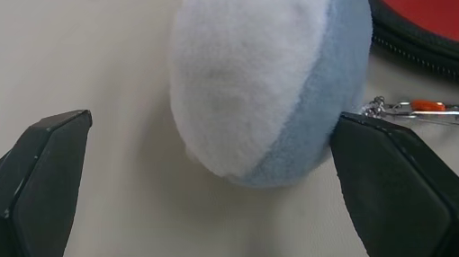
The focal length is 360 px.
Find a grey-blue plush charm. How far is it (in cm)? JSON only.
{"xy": [268, 63], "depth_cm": 8.7}
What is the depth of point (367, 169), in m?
0.080
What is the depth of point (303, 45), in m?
0.085
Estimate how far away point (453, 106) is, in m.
0.135
